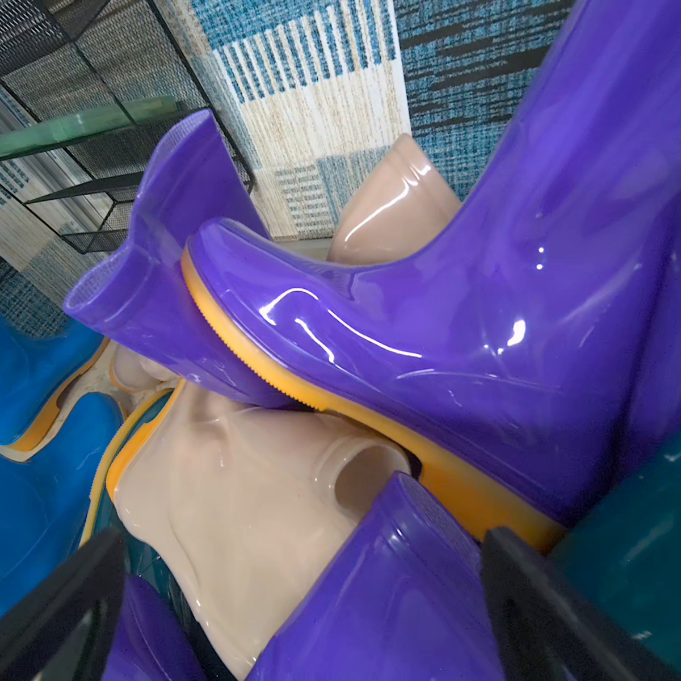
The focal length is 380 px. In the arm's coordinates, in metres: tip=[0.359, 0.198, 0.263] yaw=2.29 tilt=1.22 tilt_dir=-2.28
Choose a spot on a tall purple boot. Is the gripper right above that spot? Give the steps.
Tall purple boot: pixel (130, 299)
Where the gripper would land: (381, 617)
Offset right in the picture ≈ -0.083 m
Offset up in the picture ≈ 0.105 m
Picture right, in the arm's axes = (cos(yaw), sin(yaw)) = (cos(2.29), sin(2.29)) = (-0.659, 0.752)
Picture up, in the arm's axes = (-sin(yaw), cos(yaw)) = (-0.752, -0.659)
Move = offset right × picture right + offset up × picture up = -0.083 × (-0.659, 0.752) + 0.105 × (-0.752, -0.659) = (-0.024, -0.132) m
Target = tip + move = (0.359, 0.198) + (-0.024, -0.132) = (0.335, 0.066) m
Length of the move = √((-0.024)² + (-0.132)²) = 0.134 m
Lined up (within 0.02 m)? 0.134 ≥ 0.02, so no
